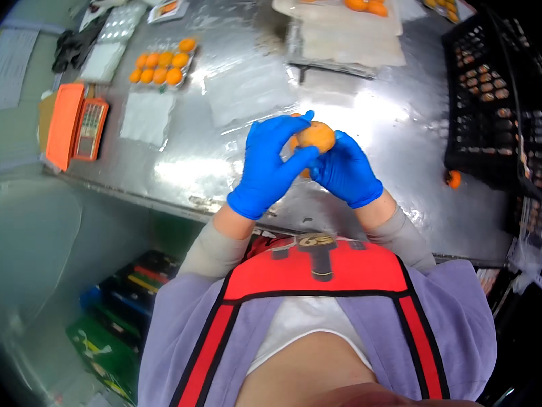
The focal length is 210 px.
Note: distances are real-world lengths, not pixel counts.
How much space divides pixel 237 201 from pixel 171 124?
375 mm

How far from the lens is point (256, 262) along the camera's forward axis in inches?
10.57

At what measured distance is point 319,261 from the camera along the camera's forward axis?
24.6 cm

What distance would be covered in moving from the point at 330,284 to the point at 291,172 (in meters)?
0.146

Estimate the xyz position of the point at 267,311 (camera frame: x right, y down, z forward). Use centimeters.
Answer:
(-0.3, 11.2, 19.6)

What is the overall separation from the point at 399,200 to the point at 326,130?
345mm

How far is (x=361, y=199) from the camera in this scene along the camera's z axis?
1.019 feet

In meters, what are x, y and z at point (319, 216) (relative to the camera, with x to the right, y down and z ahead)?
(0.123, 0.032, 0.517)

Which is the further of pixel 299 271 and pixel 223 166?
pixel 223 166

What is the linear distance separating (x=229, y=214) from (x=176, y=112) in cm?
37.6

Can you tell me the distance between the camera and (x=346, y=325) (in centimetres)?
17.3

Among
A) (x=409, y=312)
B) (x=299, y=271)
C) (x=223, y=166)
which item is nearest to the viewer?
(x=409, y=312)

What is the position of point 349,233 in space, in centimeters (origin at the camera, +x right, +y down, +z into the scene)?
(20.9, 8.0, 52.6)

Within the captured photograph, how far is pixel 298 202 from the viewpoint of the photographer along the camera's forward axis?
20.31 inches

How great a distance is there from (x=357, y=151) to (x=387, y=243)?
0.170 m

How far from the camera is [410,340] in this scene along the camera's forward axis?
0.457 ft

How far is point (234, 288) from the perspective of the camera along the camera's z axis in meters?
0.229

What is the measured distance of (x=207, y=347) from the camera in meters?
0.165

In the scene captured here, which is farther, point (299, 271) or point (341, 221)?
point (341, 221)

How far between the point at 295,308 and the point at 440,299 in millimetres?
178

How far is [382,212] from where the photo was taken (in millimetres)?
307

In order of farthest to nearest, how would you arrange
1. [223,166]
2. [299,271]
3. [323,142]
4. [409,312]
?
[223,166]
[323,142]
[299,271]
[409,312]
